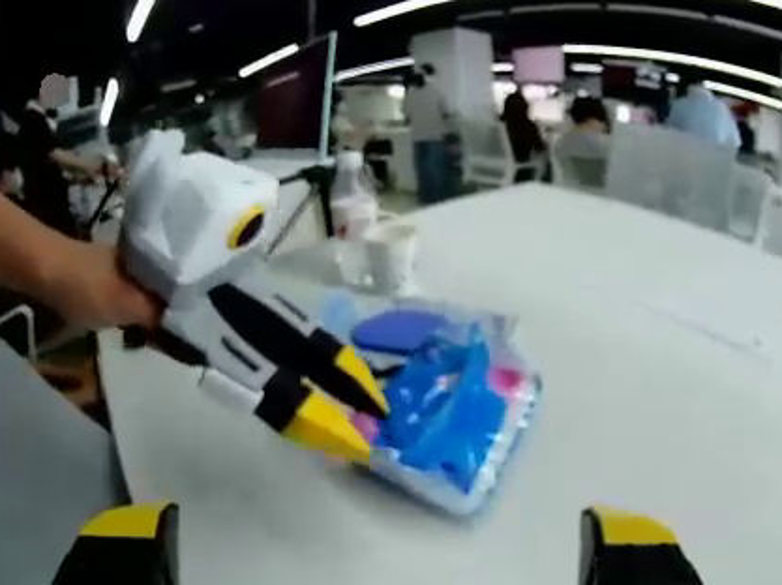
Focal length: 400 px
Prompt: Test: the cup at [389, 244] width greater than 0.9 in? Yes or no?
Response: yes

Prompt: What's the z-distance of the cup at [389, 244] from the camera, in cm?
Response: Somewhere near 43.9 cm.

